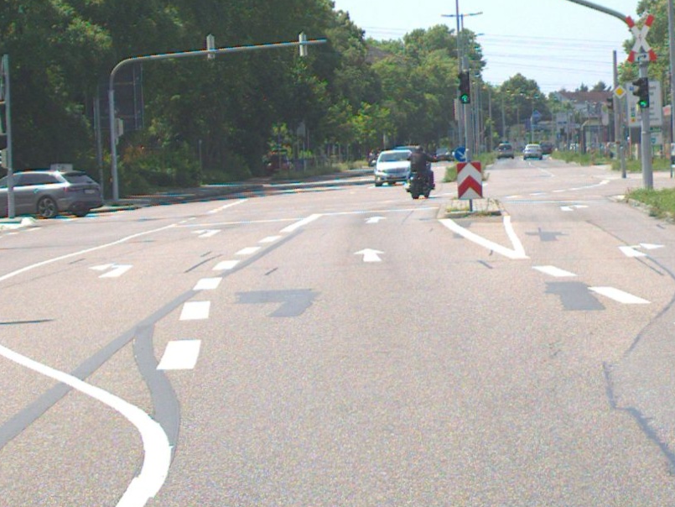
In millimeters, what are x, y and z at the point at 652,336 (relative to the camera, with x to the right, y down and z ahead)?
(2441, 638, 22215)

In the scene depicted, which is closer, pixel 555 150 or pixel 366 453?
pixel 366 453

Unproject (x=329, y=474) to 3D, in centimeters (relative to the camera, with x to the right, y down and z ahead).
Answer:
(-3, 104, 1364)

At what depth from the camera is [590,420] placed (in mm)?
16016

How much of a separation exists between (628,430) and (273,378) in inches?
164

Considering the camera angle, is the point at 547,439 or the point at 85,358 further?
the point at 85,358

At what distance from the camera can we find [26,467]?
46.6 ft

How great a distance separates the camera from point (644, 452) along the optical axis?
14345 millimetres

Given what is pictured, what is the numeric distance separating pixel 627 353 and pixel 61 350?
16.2 ft

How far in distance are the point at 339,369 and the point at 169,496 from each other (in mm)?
7039

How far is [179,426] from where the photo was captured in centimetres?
1609

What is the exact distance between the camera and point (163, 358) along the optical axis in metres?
21.3

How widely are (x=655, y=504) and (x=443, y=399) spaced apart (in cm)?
528

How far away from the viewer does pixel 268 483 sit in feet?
43.4

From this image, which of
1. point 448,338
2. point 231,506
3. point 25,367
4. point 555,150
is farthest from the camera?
point 555,150

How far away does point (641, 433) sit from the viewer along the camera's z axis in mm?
15243

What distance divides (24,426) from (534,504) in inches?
192

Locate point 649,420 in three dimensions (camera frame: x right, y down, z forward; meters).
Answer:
(1.74, 0.93, 15.96)

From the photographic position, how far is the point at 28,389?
19189 millimetres

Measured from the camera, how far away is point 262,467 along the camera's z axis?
1403 cm

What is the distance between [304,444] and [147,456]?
0.92 meters

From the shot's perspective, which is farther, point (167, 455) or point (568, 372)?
point (568, 372)

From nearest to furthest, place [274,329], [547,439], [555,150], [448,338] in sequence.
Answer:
1. [547,439]
2. [448,338]
3. [274,329]
4. [555,150]
